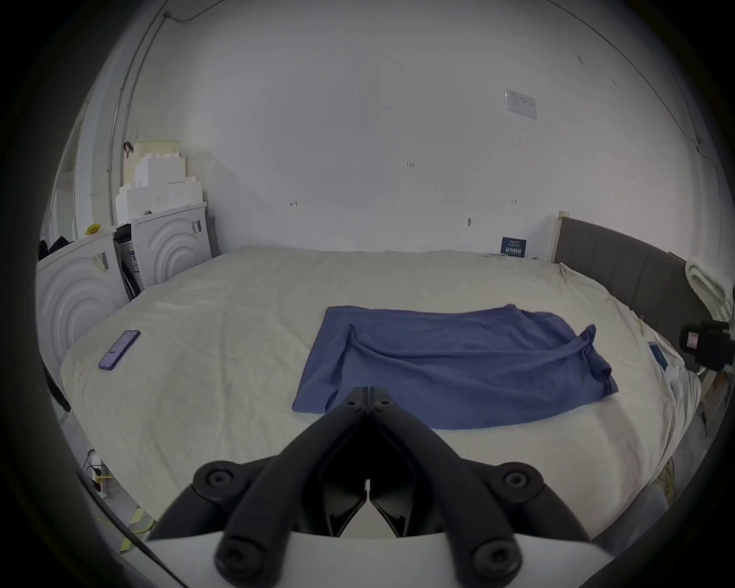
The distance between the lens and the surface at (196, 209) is 963 mm.
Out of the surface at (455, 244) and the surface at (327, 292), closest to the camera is the surface at (327, 292).
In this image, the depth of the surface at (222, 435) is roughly 213 mm.
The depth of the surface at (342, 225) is 1148 mm.
